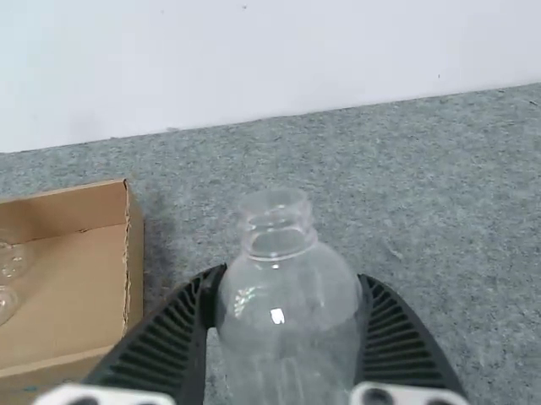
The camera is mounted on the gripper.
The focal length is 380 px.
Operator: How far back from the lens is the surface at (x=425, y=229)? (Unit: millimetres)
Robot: 359
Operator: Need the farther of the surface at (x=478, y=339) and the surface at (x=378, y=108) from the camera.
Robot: surface at (x=378, y=108)
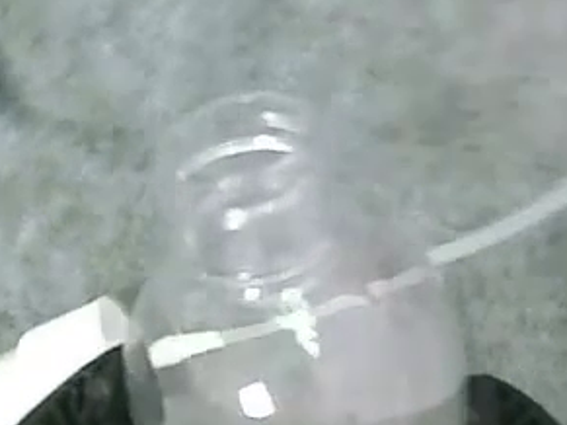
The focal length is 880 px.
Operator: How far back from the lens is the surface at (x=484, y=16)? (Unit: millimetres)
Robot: 169
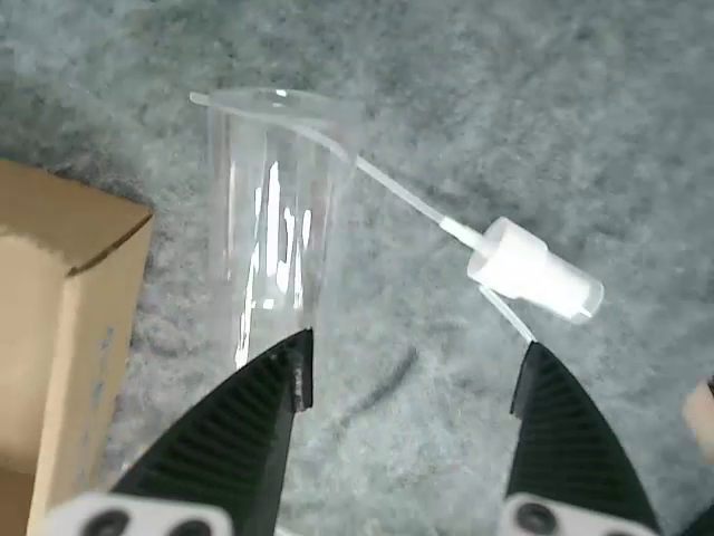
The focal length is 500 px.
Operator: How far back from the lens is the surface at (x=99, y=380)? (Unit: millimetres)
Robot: 181
